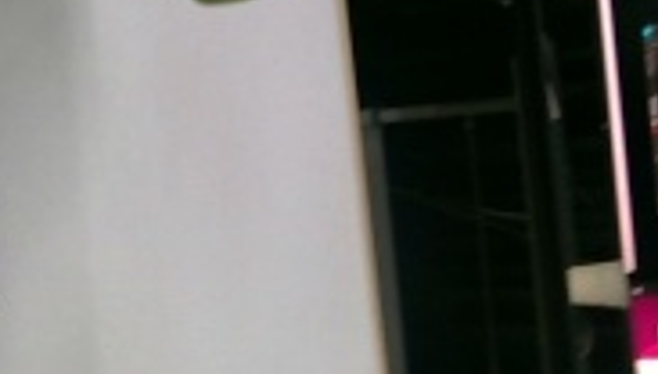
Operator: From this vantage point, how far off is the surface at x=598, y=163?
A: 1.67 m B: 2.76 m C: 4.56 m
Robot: A: 1.67 m
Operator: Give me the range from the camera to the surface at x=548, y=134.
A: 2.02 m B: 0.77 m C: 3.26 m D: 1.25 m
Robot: D: 1.25 m
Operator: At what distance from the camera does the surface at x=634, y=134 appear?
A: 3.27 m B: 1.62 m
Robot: B: 1.62 m
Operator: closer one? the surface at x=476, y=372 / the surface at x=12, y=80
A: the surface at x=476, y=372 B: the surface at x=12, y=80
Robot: B: the surface at x=12, y=80
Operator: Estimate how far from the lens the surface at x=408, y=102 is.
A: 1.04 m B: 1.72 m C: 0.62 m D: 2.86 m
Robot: B: 1.72 m
